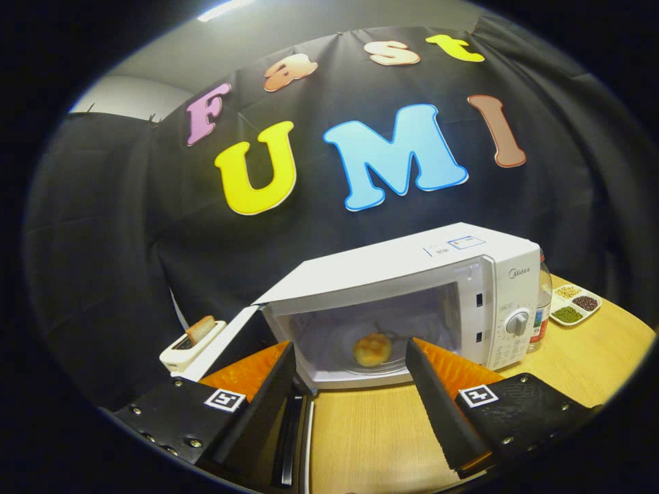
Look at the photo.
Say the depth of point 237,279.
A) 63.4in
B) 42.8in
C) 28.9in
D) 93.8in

C)

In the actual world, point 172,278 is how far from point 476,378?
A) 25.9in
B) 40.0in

B)

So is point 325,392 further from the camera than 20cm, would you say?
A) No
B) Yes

B)

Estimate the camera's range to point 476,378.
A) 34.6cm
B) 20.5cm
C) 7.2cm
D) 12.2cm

C)

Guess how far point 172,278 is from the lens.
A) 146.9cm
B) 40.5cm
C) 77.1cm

C)

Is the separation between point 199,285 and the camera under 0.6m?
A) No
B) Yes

A)

